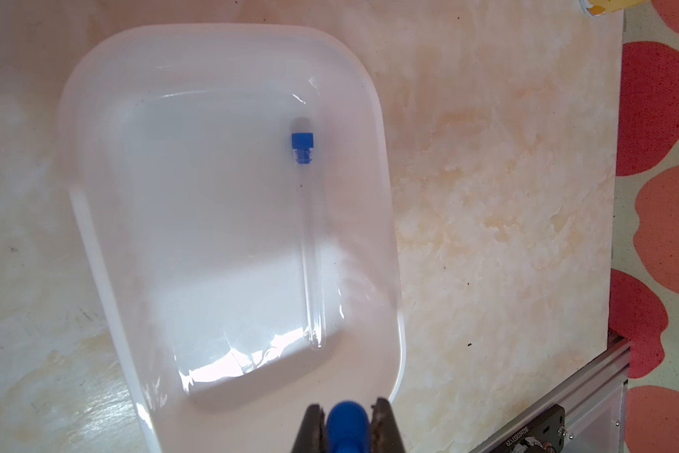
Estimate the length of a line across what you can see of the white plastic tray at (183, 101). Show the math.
Real size ≈ 16.2 cm
Edges: (97, 287), (392, 224)
Size in the image = √((392 - 97)² + (287 - 224)²) = 302 px
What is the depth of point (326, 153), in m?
0.26
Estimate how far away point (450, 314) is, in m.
0.36
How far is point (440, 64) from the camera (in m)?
0.31
